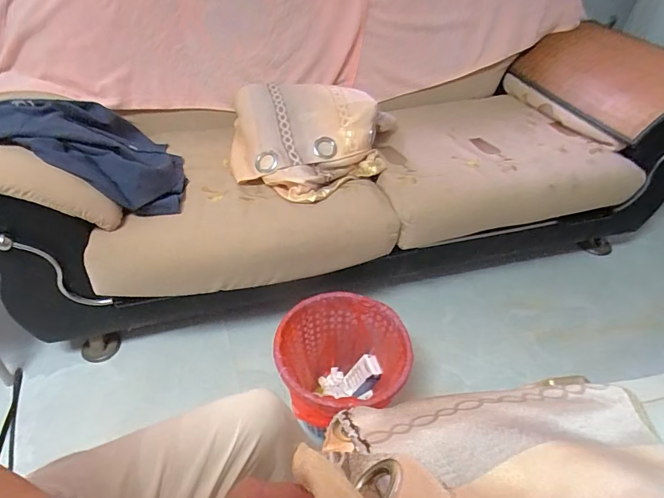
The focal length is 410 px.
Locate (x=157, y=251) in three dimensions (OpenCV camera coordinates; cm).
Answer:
(-40.7, 0.5, 91.5)

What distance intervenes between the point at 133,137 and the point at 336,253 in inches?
25.36

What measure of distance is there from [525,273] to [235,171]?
1.02 m

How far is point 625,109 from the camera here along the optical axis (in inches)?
50.67

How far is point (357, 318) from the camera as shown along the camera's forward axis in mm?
1005

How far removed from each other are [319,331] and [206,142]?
67.4cm

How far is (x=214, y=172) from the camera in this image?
1.13 metres

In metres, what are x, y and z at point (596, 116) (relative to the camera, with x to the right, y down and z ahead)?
(0.800, -0.406, 1.325)

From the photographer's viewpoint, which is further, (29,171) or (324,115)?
(324,115)

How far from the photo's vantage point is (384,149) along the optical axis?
1240 millimetres

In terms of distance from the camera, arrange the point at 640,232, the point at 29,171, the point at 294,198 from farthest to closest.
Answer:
1. the point at 640,232
2. the point at 294,198
3. the point at 29,171

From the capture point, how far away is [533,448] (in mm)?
438

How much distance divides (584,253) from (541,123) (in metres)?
0.49

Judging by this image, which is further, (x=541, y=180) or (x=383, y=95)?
(x=383, y=95)

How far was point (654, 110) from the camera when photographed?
1.22 meters

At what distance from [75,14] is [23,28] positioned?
169 millimetres

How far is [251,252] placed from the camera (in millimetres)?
953

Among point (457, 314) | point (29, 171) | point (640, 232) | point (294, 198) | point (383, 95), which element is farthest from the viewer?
point (640, 232)

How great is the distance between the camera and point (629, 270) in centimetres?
151.7

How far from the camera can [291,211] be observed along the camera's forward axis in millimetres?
1008

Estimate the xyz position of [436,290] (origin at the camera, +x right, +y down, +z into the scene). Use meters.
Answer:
(0.332, 0.134, 1.351)

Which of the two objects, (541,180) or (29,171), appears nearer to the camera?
(29,171)

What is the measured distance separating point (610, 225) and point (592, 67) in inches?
20.13
